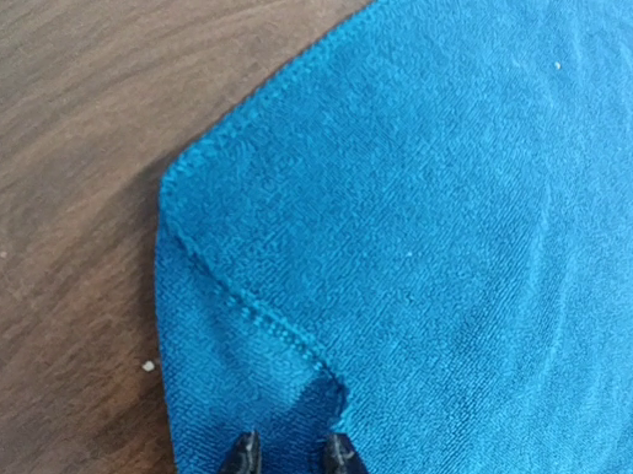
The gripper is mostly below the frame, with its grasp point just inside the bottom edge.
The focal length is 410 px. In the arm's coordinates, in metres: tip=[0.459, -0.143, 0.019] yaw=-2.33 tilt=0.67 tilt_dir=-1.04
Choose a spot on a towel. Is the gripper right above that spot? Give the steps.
Towel: pixel (255, 338)
Going straight down, the gripper lands at: (287, 445)
Error right in the image ~ -0.008 m
Error up in the image ~ 0.029 m
Image right, in the arm's axes = (cos(yaw), sin(yaw)) = (cos(-2.33), sin(-2.33)) = (-0.688, -0.725)
Image up, in the arm's axes = (-sin(yaw), cos(yaw)) = (0.725, -0.688)
Move = error right * image right + error up * image up = -0.008 * (-0.688, -0.725) + 0.029 * (0.725, -0.688) = (0.027, -0.014) m
New position = tip + move = (0.459, -0.143) + (0.027, -0.014) = (0.486, -0.157) m
Distance to move = sqrt(0.027**2 + (-0.014)**2) = 0.030 m
Lined up (within 0.02 m)? 0.030 >= 0.02, so no
